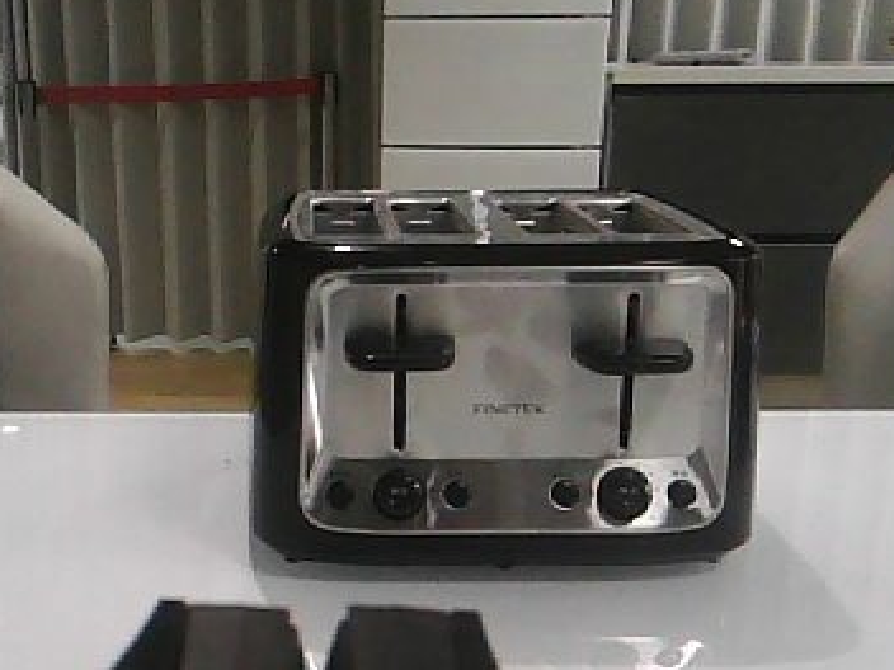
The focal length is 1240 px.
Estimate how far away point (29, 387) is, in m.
1.664
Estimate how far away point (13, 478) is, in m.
0.810
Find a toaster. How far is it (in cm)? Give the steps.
Position in the image: (506, 379)
Edge pixels: (256, 373), (754, 381)
Apparent size = sqrt((754 - 256)^2 + (381 - 373)^2) = 498 px
Physical size ≈ 25.0 cm
Depth = focal length * physical size / apparent size = 1240 * 25.0 / 498 = 62.2 cm
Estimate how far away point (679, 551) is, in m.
0.645
